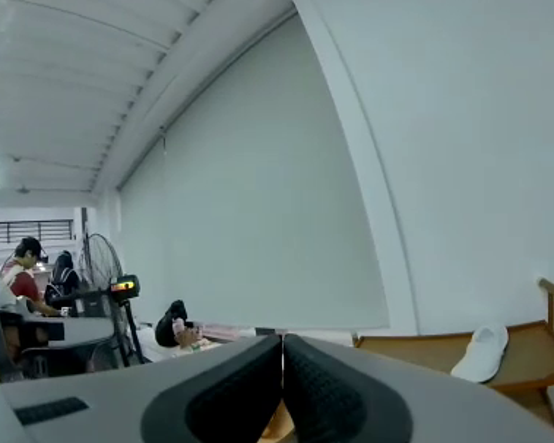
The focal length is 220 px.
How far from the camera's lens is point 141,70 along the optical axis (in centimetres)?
169.0

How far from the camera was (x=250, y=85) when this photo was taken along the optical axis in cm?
135.1

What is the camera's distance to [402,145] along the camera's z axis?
27.60 inches

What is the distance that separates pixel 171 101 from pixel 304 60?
4.374ft

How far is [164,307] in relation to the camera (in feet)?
6.94

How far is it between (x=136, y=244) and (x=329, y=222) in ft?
8.41

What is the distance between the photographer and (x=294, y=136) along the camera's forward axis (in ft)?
3.74

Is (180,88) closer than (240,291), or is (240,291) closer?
(240,291)

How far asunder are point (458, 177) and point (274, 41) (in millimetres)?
1376

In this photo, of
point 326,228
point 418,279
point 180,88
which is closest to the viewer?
point 418,279

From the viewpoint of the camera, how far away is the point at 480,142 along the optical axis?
1.768ft

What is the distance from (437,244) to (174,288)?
207.7 centimetres

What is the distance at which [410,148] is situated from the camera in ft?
2.25

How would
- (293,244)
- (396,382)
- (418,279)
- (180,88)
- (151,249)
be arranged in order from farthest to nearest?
(151,249)
(180,88)
(293,244)
(418,279)
(396,382)

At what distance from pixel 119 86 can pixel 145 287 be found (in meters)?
2.24

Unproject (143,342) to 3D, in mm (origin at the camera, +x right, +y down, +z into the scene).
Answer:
(-1486, 1327, 2050)

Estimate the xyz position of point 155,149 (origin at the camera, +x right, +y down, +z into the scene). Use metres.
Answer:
(-1.319, -0.785, 2.197)

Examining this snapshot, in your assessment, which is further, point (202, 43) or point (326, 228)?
point (202, 43)

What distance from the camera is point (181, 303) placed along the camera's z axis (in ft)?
6.16

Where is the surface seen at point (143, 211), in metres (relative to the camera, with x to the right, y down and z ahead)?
(-1.555, -0.129, 2.378)

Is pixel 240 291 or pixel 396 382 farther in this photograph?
pixel 240 291

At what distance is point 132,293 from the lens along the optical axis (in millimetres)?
1267

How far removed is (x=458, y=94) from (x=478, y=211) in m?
0.41
